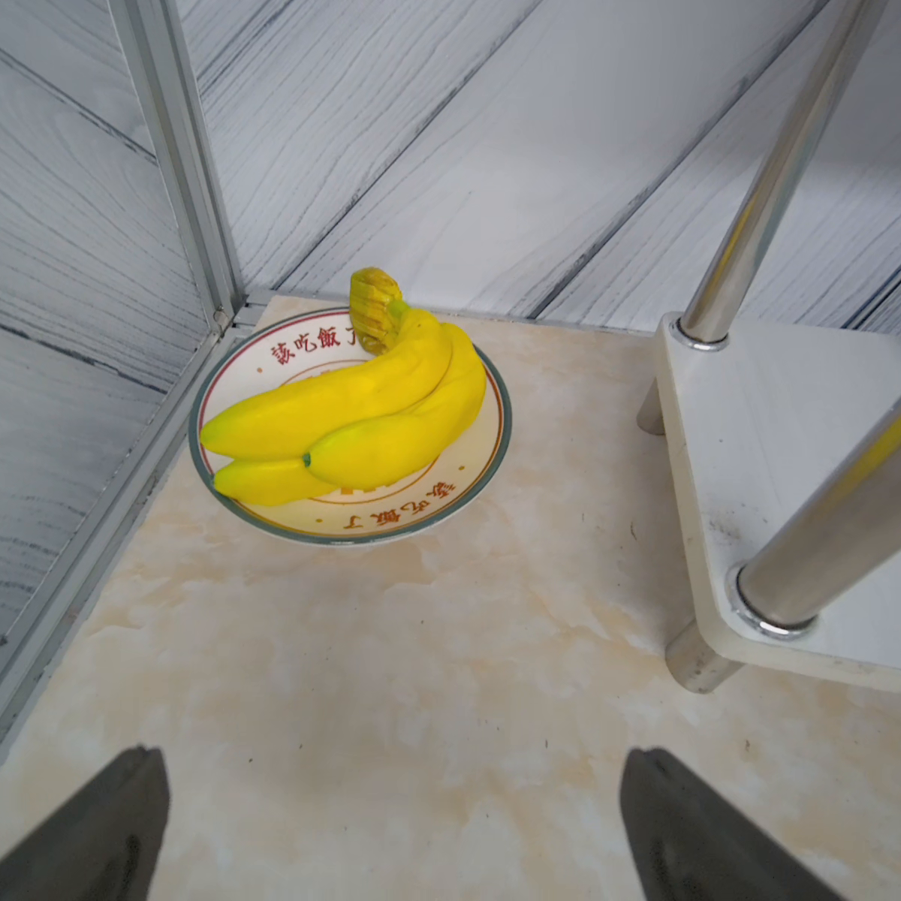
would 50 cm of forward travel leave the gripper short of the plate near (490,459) no
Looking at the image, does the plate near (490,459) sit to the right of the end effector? yes
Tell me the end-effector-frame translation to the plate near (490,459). 6.4 cm right, 3.2 cm down, 19.6 cm forward
